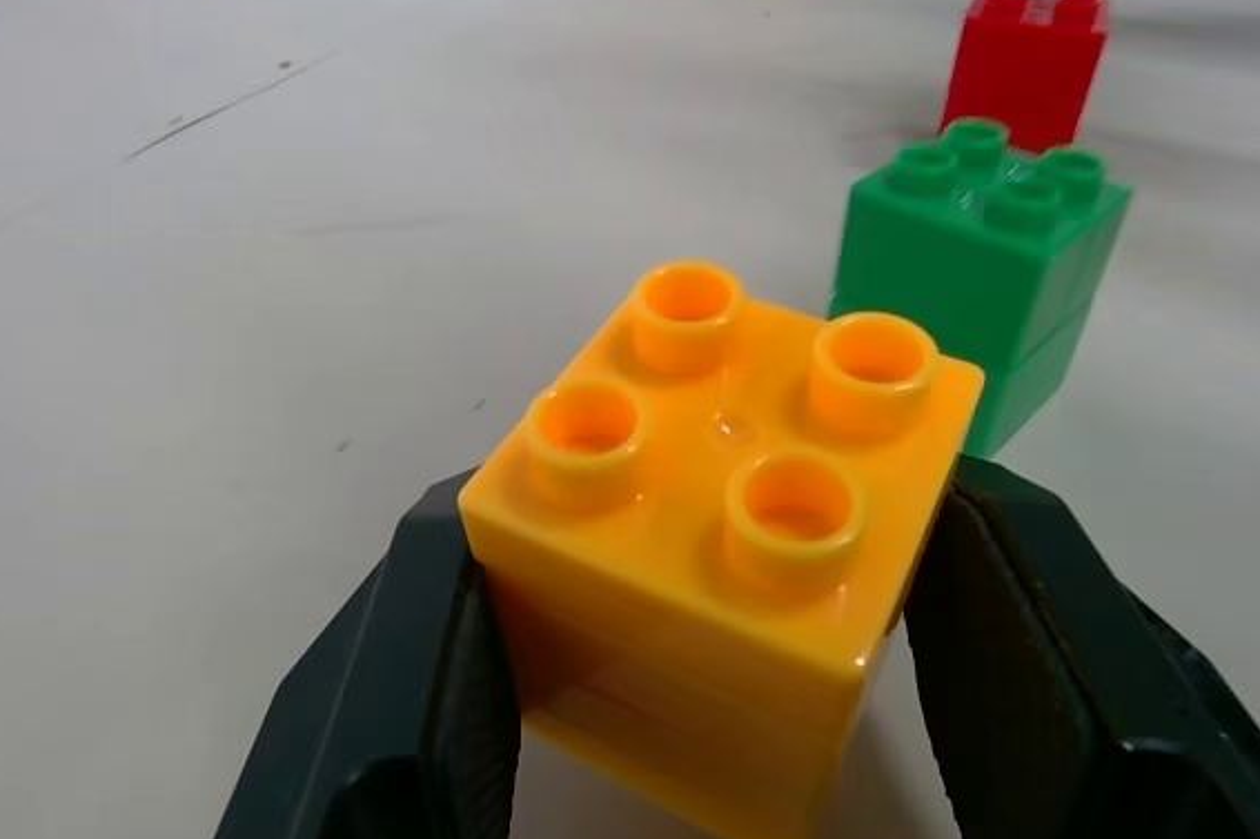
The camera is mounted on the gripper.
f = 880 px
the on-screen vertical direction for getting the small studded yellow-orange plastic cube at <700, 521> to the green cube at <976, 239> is up
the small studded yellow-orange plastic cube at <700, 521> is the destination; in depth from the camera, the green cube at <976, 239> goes closer
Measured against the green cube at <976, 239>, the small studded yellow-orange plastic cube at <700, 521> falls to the left in the image.
